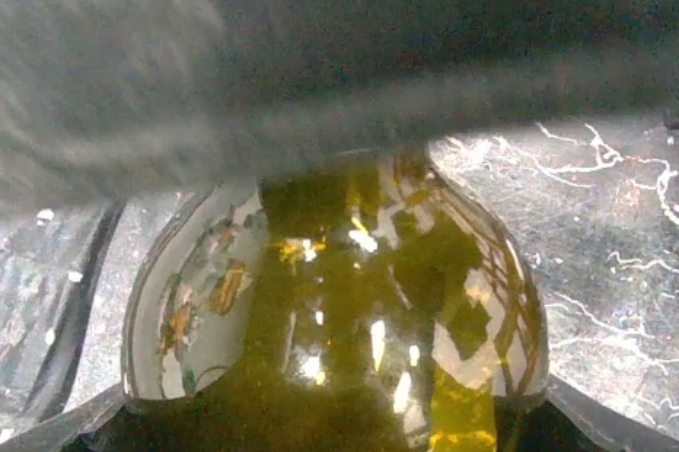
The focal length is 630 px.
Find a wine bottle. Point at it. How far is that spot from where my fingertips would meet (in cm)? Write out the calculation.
Where the fingertips would meet: at (345, 372), depth ≈ 14.9 cm
Wine bottle: at (337, 317), depth ≈ 8.7 cm
Forward = object depth − fingertip depth = 8.7 − 14.9 = -6.2 cm
Right of the fingertips ≈ 0.0 cm
Down from the fingertips ≈ -1.5 cm
Total distance = √(forward² + right² + down²) = √((-6.2)² + 0.0² + (-1.5)²) = 6.4 cm
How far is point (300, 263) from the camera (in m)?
0.087
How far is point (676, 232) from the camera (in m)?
0.305
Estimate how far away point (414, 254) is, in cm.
9.0
